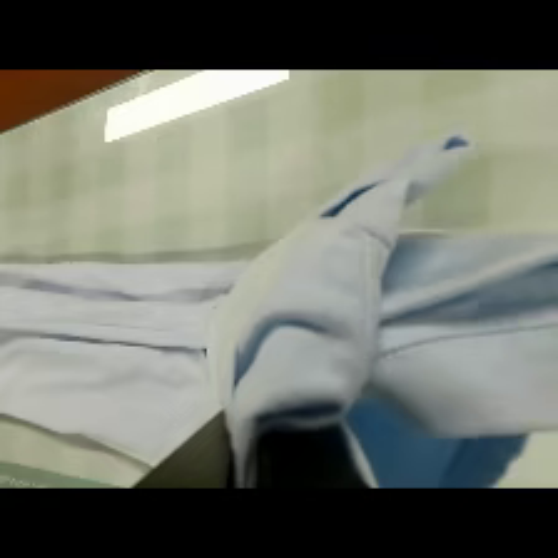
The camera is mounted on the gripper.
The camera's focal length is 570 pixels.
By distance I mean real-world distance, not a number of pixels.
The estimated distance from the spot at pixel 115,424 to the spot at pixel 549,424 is 33.1 cm.
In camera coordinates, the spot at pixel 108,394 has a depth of 49.7 cm.
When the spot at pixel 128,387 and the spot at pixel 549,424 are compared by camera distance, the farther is the spot at pixel 128,387.
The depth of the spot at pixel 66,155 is 56.5 cm.
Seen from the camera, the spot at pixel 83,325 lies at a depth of 51.2 cm.
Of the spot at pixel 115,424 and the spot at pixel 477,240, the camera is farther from the spot at pixel 115,424.
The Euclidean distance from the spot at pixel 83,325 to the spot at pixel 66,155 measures 17.7 cm.
